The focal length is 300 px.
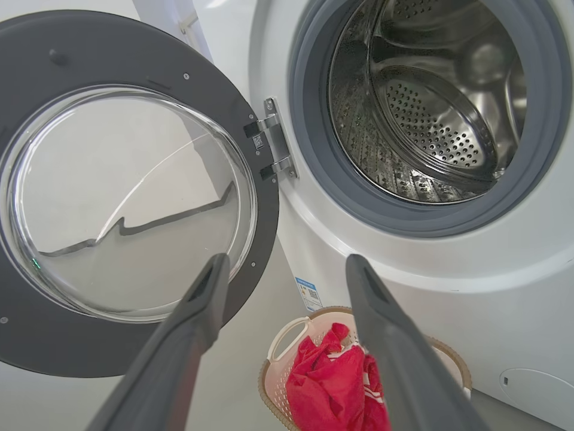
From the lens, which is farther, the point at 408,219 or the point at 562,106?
the point at 408,219

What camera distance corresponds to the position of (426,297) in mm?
419

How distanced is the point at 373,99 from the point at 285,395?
0.599m

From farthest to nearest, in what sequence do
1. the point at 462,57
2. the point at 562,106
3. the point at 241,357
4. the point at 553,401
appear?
1. the point at 241,357
2. the point at 462,57
3. the point at 553,401
4. the point at 562,106

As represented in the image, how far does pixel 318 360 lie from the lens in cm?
48.6

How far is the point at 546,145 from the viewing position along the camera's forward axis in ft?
0.831

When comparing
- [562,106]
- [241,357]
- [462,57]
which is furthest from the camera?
[241,357]

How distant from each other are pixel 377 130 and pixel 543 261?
0.426 meters

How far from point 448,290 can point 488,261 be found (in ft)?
0.214

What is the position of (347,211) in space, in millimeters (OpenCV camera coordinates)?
(94, -7, 465)

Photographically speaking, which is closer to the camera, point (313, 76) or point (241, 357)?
point (313, 76)

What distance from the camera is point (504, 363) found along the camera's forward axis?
0.380m

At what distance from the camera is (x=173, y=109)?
1.250 feet

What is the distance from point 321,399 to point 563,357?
29.1 cm

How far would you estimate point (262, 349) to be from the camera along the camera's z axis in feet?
2.182

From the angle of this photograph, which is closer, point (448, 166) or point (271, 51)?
point (271, 51)

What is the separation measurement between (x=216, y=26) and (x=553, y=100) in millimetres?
419

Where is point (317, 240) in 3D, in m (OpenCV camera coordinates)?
(0.053, 0.044, 0.531)

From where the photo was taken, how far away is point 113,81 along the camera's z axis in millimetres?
347

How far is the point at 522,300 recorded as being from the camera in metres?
0.322

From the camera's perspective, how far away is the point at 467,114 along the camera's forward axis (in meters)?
0.577

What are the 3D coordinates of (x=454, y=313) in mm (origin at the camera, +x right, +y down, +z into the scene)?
(224, 132, 398)

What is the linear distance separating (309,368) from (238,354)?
10.04 inches
